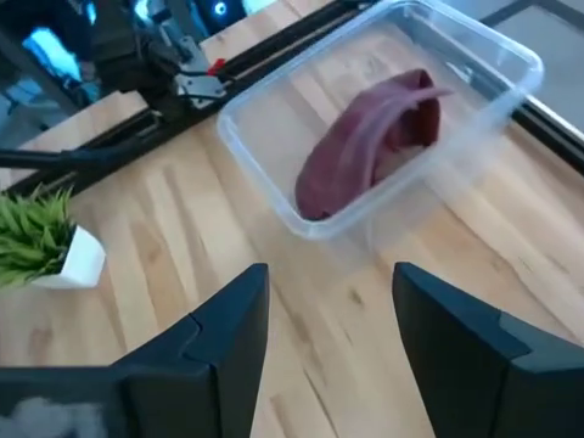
(1) So how far away from us is the maroon hat at pixel (370, 132) in this picture?
Solution: about 40.4 centimeters
(2) Check: the spot at (77, 360) nearer than 67 centimeters to camera?
Solution: yes
(3) If I'm looking through this camera, how far away is the spot at (470, 163)?
Solution: about 46.4 centimeters
